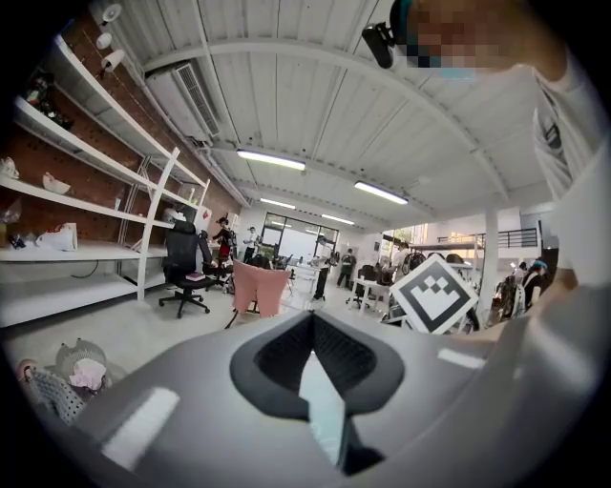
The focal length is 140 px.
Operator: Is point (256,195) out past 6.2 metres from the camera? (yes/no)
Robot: no
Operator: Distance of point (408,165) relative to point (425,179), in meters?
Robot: 0.38
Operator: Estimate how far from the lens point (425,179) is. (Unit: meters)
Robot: 1.79
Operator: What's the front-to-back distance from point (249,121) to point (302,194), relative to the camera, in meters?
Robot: 2.58
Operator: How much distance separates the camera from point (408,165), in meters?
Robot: 1.95
